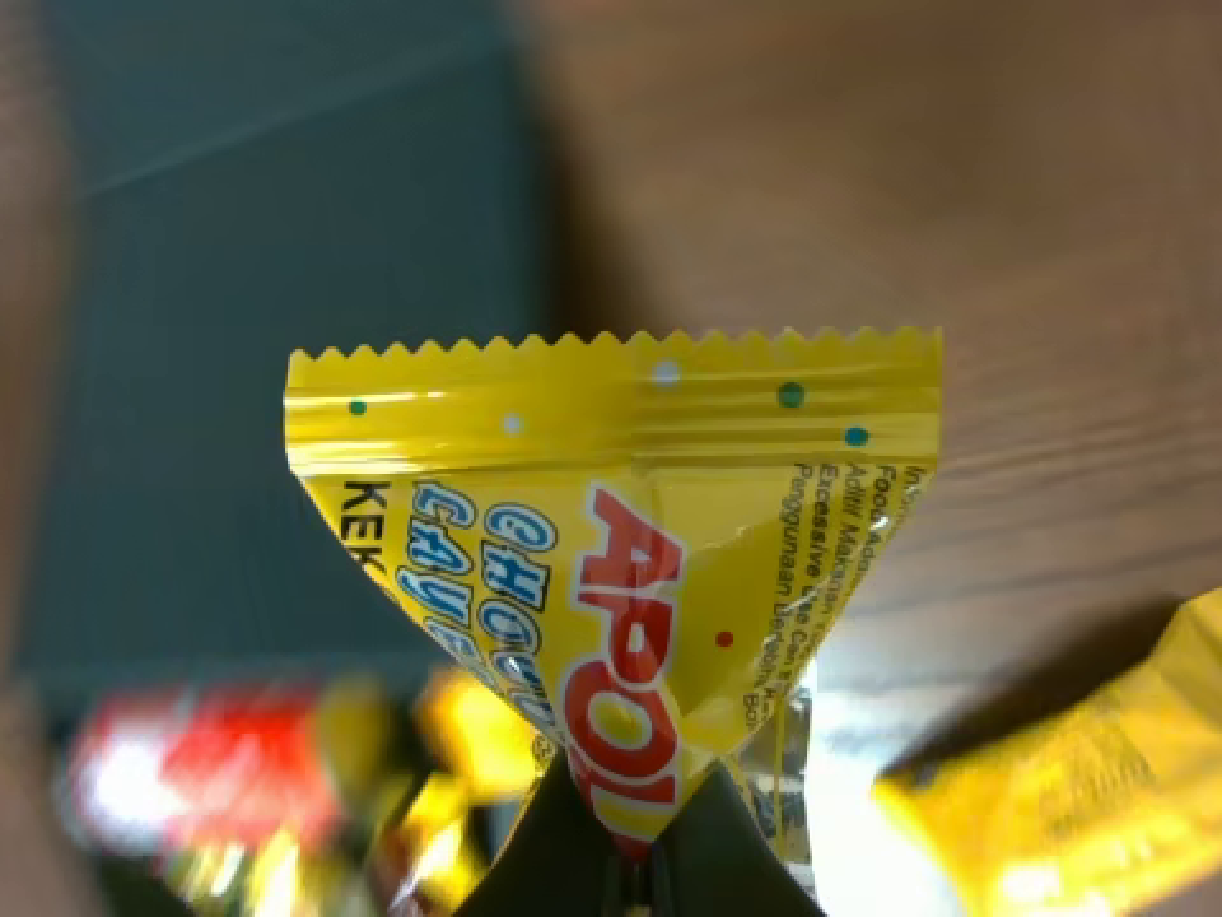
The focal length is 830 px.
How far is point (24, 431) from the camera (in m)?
0.334
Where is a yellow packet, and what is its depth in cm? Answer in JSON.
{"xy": [617, 505], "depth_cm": 7.4}
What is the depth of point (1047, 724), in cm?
21.8
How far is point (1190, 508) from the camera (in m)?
0.209
